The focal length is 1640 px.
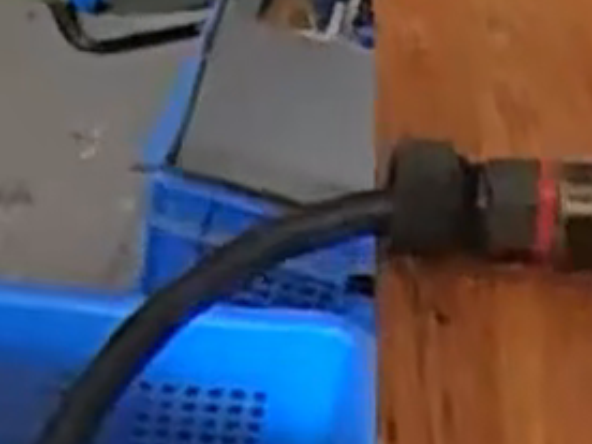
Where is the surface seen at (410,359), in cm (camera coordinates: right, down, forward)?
(3.6, 4.4, 53.4)

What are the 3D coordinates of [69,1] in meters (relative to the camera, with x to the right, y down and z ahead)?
(-0.244, -0.240, 1.764)

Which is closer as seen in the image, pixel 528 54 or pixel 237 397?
pixel 528 54

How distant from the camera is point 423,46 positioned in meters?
0.662

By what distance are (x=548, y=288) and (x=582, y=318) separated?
0.048ft

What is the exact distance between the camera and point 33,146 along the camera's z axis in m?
1.726

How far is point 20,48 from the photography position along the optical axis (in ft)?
5.752

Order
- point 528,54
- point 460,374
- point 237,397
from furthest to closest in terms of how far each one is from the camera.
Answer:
point 237,397
point 528,54
point 460,374

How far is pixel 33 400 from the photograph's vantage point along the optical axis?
99.3cm

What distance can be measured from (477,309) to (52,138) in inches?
47.60

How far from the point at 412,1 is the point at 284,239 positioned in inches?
5.63

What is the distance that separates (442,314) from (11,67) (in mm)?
1266

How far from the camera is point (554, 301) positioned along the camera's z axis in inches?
22.05

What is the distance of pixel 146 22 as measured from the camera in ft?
5.844

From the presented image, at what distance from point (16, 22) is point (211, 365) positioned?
2.819 ft

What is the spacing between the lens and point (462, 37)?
2.171 ft

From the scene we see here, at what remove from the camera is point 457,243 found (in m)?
0.563

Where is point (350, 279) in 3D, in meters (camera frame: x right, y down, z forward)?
(0.036, 0.039, 1.127)

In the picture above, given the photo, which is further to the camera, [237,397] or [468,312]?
[237,397]

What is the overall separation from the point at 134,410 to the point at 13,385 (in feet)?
0.248

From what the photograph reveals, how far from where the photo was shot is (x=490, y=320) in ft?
1.804

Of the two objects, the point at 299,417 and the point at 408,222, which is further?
the point at 299,417

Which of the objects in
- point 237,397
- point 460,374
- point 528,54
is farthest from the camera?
point 237,397
